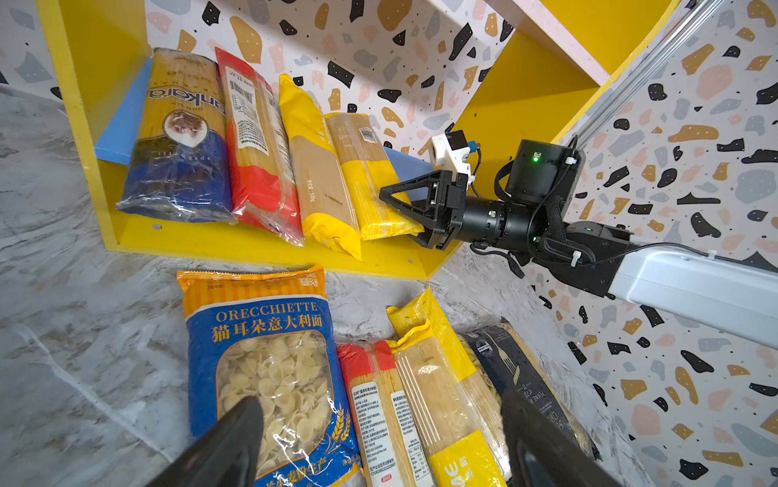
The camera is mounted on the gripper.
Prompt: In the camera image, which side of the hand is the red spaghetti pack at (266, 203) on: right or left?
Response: left

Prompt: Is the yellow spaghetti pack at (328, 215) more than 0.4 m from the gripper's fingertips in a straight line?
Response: no

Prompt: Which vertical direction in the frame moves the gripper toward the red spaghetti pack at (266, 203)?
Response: up

